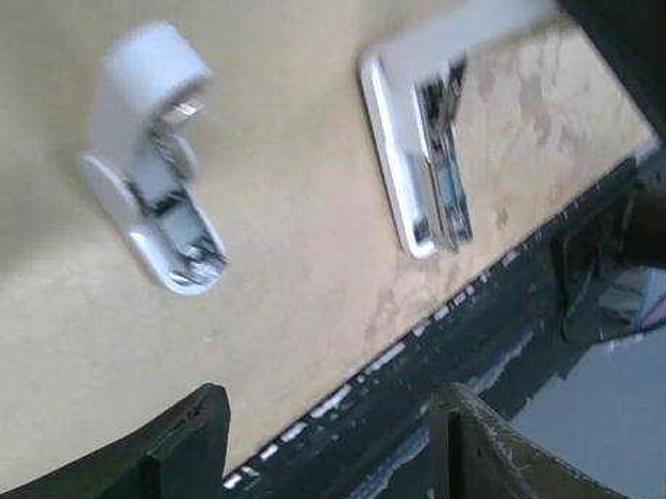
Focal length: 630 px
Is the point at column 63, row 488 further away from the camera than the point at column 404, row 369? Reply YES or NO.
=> NO
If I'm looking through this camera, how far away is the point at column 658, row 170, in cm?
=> 49.7 cm
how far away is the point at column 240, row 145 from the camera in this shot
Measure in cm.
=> 24.6 cm
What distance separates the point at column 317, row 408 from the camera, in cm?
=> 29.6 cm
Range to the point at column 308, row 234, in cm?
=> 27.7 cm
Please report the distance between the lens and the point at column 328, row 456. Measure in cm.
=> 30.2 cm
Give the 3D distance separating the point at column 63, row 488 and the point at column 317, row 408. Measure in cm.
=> 22.0 cm
